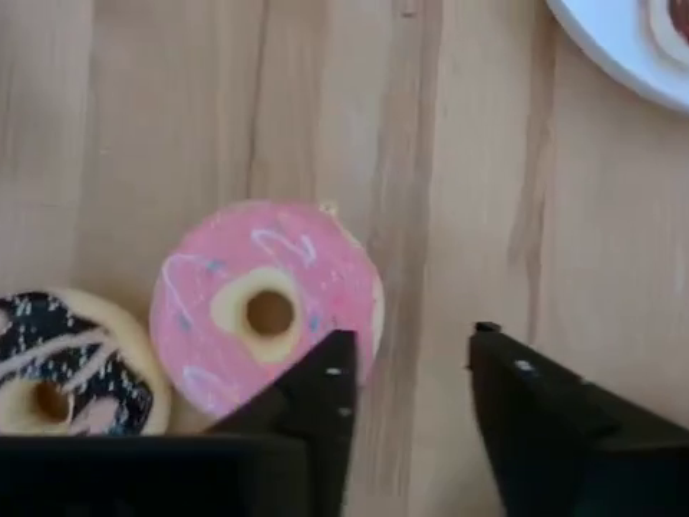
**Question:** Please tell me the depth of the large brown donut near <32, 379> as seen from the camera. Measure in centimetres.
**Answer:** Approximately 16.5 cm.

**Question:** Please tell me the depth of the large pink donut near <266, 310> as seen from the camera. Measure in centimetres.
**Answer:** Approximately 17.6 cm.

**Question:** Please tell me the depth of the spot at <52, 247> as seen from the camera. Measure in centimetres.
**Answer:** Approximately 19.3 cm.

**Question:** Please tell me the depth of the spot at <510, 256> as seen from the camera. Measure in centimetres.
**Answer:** Approximately 18.7 cm.

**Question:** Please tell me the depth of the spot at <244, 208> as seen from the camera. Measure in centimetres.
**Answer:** Approximately 16.9 cm.

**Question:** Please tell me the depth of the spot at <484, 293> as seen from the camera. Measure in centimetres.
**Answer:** Approximately 18.7 cm.

